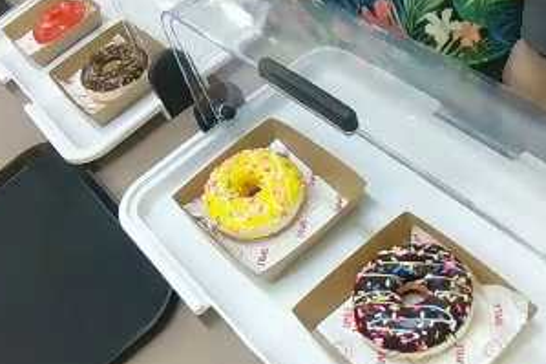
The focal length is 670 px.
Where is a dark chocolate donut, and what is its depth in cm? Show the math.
Location: (397, 324)
Endpoints: (353, 299), (472, 299)
Size in pixels = 472 - 353 = 119 px
Real size ≈ 8.7 cm
Depth = focal length * real size / size in pixels = 670 * 8.7 / 119 = 49.0 cm
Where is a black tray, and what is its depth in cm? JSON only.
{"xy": [31, 288], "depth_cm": 66.2}
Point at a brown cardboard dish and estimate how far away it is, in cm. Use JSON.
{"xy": [19, 30], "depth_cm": 98.9}
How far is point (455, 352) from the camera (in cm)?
45.1
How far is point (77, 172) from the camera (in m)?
0.74
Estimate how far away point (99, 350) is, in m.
0.58
